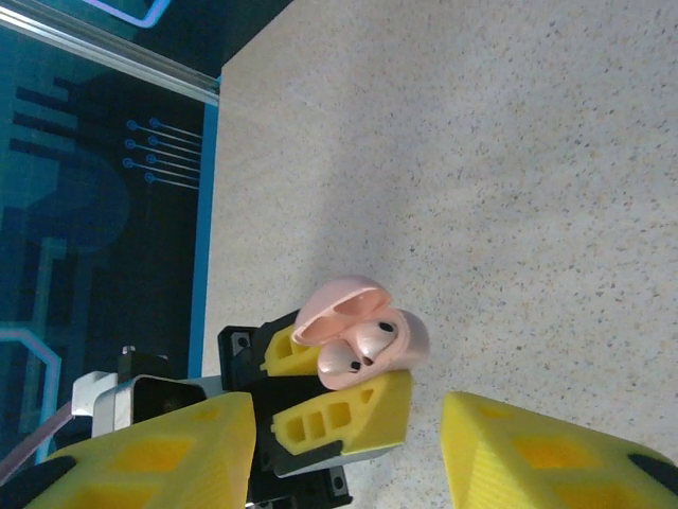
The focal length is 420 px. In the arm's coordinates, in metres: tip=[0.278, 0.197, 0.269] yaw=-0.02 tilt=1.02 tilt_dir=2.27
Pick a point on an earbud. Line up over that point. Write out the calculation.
Earbud: pixel (375, 336)
Going straight down, the gripper lands at: (640, 374)
Offset right in the image ≈ -0.035 m
Offset up in the image ≈ 0.020 m
Image right, in the arm's axes = (cos(yaw), sin(yaw)) = (cos(-0.02), sin(-0.02)) = (1.000, -0.020)
Image up, in the arm's axes = (-sin(yaw), cos(yaw)) = (0.020, 1.000)
Move = offset right × image right + offset up × image up = -0.035 × (1.000, -0.020) + 0.020 × (0.020, 1.000) = (-0.035, 0.021) m
Goal = tip + move = (0.278, 0.197) + (-0.035, 0.021) = (0.243, 0.218) m
Distance to move = √((-0.035)² + 0.021²) = 0.041 m
Already lined up (within 0.02 m)? 0.041 ≥ 0.02, so no
